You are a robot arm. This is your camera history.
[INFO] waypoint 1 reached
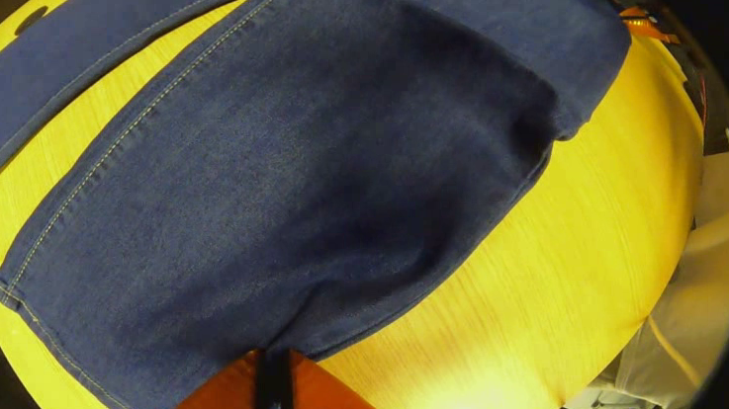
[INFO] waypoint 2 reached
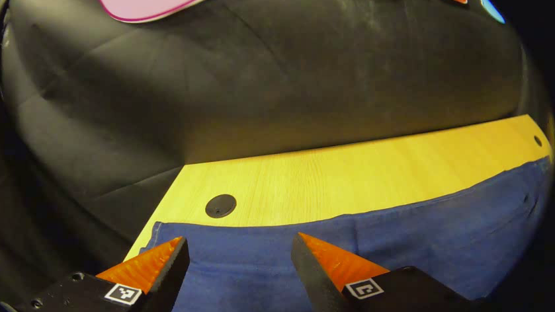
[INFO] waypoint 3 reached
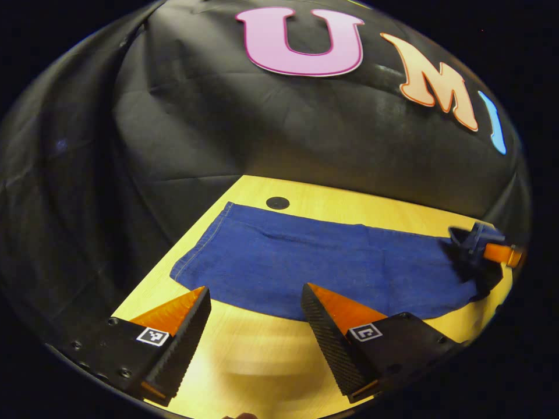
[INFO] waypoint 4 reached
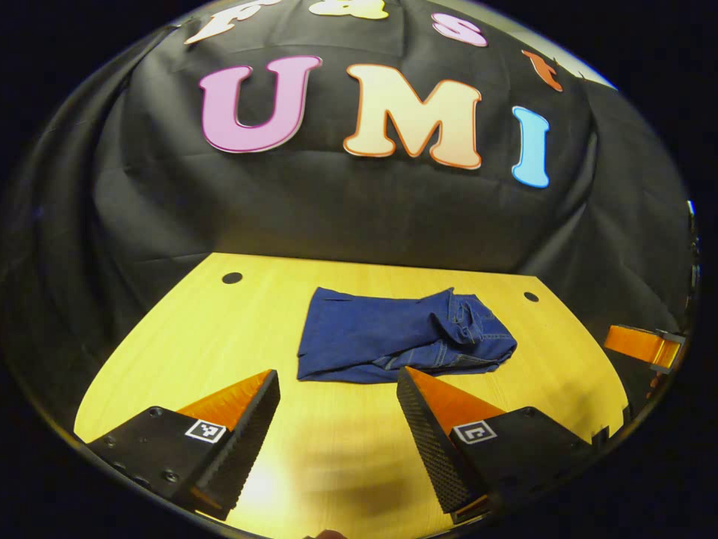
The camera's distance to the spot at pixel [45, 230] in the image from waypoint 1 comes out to 103 mm.
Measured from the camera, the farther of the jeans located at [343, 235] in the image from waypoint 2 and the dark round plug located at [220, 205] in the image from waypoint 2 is the dark round plug.
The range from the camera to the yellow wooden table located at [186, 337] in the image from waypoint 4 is 346 mm.
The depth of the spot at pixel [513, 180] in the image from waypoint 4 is 516 mm.
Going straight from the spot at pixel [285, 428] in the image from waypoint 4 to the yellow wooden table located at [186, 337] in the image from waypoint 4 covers 268 mm.
